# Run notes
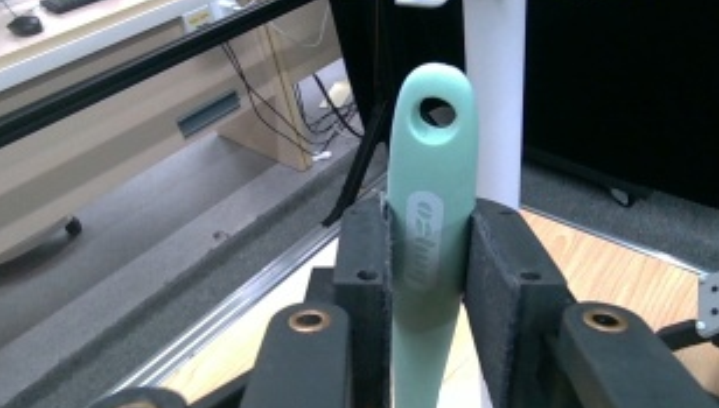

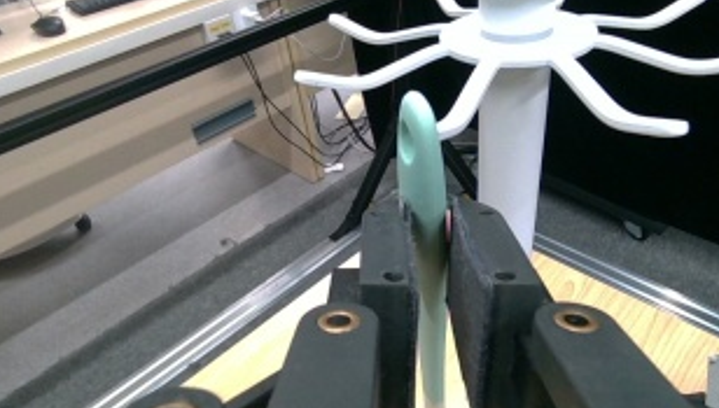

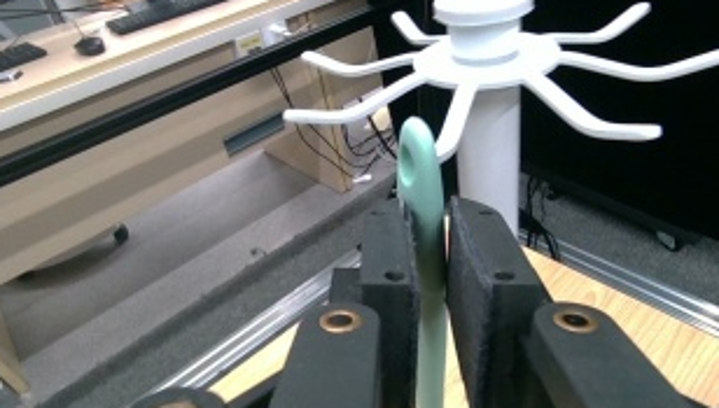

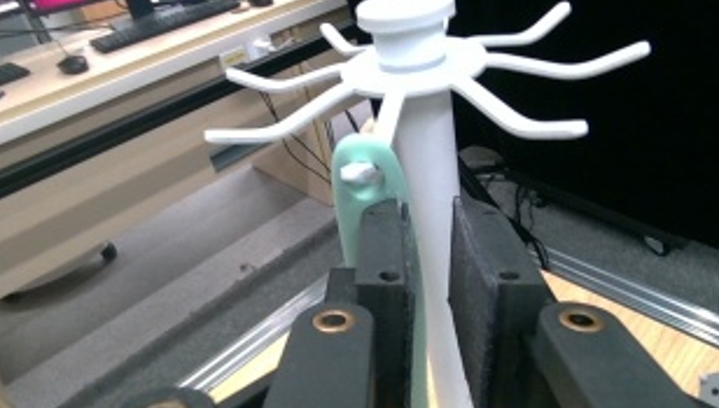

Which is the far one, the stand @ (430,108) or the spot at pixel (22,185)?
the spot at pixel (22,185)
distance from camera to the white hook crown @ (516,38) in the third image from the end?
12 centimetres
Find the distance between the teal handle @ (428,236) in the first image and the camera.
10 centimetres
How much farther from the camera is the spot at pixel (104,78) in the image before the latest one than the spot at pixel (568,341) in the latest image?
117 centimetres
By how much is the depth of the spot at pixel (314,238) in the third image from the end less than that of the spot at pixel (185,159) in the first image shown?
46 centimetres
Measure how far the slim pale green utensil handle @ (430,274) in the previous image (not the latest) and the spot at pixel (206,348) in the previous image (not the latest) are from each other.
144 centimetres
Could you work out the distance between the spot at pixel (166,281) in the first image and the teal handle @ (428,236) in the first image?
161 centimetres
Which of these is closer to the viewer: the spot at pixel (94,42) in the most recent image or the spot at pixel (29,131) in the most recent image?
the spot at pixel (29,131) in the most recent image
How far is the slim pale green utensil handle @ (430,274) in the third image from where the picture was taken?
12 centimetres
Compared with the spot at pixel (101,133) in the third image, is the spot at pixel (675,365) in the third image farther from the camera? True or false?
false
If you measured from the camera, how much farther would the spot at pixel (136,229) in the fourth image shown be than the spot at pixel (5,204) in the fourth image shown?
82 centimetres
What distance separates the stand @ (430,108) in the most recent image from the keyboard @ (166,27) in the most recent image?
155 centimetres
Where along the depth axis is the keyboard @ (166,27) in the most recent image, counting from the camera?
149 centimetres
